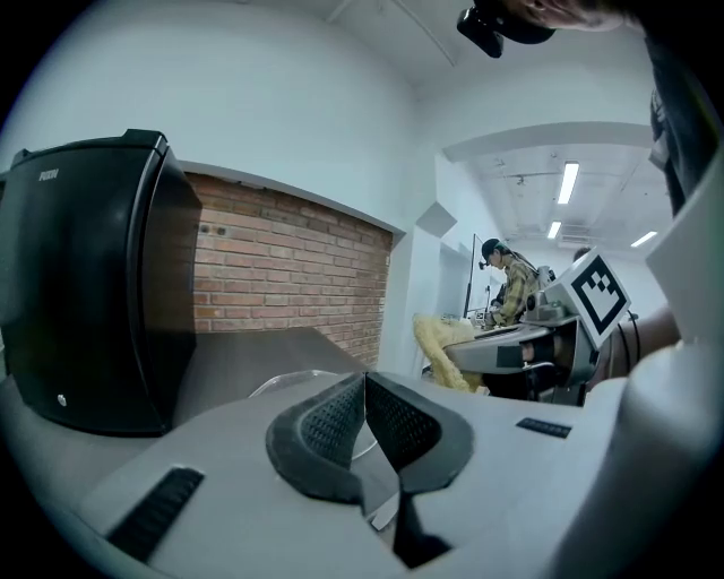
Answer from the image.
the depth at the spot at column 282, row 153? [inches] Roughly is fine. About 23 in from the camera.
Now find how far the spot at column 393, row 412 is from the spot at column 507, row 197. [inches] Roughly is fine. Somewhere around 166 in.
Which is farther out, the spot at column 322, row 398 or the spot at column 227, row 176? The spot at column 227, row 176, I'd say.
